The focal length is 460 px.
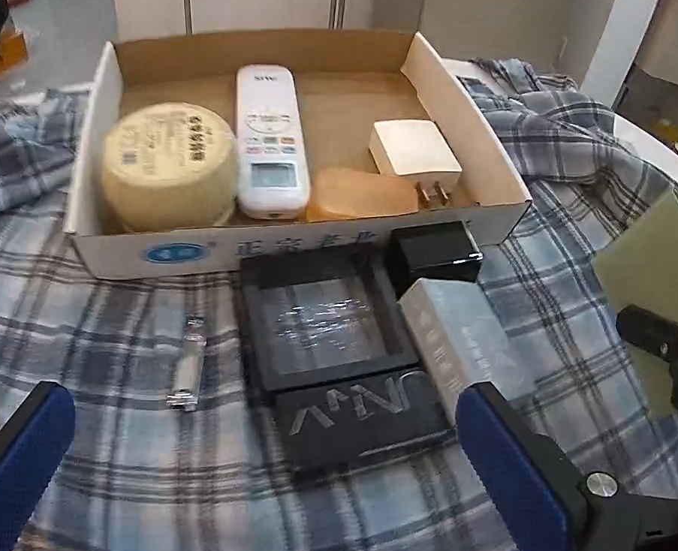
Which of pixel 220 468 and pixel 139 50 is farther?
pixel 139 50

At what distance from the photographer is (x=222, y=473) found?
0.169 meters

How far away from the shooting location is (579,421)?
0.683ft

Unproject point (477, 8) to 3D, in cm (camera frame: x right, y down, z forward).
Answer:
(42.9, -75.0, 113.0)

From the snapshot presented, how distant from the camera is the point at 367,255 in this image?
0.229 metres

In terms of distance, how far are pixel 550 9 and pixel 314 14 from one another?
0.841m

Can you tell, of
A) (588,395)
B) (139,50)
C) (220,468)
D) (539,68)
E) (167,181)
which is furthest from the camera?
(539,68)

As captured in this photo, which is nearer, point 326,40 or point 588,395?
point 588,395

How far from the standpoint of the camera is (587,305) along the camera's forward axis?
0.832ft

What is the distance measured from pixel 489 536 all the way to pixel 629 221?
0.240 meters

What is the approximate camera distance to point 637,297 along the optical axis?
205 mm

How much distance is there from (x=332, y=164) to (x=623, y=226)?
221 mm

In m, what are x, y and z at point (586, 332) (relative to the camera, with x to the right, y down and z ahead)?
(0.146, 0.035, 0.242)

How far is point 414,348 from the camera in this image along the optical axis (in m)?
0.200

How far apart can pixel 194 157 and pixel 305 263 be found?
74 mm

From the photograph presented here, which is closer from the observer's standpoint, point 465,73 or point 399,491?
point 399,491

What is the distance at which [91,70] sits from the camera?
1588mm

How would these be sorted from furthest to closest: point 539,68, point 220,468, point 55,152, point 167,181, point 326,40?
point 539,68, point 326,40, point 55,152, point 167,181, point 220,468

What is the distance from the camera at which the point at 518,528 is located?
0.078 meters

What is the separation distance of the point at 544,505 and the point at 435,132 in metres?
0.257

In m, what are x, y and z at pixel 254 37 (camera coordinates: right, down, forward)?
(-0.057, -0.174, 0.301)

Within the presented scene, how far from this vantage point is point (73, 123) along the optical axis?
10.78 inches

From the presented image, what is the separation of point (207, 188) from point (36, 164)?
0.141 meters
